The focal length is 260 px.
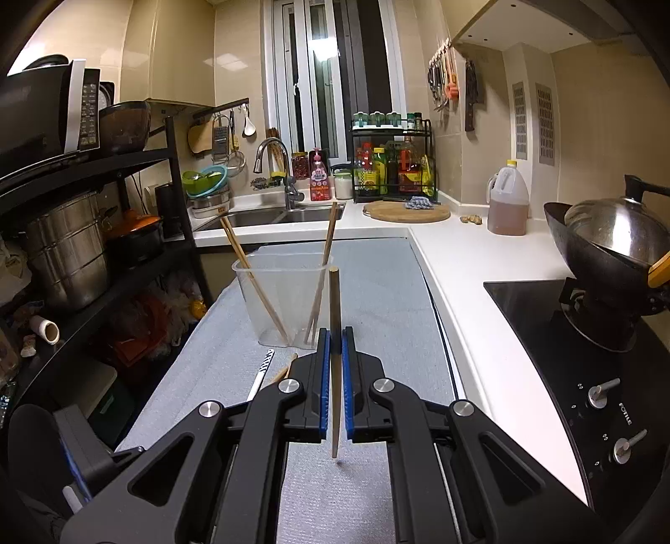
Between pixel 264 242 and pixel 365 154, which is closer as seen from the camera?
pixel 264 242

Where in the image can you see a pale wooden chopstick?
(334, 301)

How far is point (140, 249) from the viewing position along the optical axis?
27.18 inches

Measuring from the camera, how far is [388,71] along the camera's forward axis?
3.522 ft

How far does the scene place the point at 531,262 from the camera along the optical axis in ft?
1.705

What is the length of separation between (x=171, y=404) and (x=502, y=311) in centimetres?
56.2

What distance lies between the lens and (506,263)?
0.528m

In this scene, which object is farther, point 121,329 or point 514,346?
point 121,329

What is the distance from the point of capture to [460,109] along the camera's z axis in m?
0.700

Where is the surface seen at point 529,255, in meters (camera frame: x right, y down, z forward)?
(0.535, -0.052, 0.556)

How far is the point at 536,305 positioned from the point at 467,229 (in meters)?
0.453

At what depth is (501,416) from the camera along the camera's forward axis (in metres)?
0.205

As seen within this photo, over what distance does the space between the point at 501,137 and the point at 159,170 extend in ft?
5.155

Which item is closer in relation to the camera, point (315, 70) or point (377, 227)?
point (377, 227)

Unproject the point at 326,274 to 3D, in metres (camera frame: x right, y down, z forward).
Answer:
(-0.012, 0.001, 0.360)

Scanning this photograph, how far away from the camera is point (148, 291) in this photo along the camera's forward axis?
76.0 cm

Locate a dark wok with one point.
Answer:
(603, 268)

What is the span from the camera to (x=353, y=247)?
0.795 meters

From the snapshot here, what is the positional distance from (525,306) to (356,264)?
0.438m
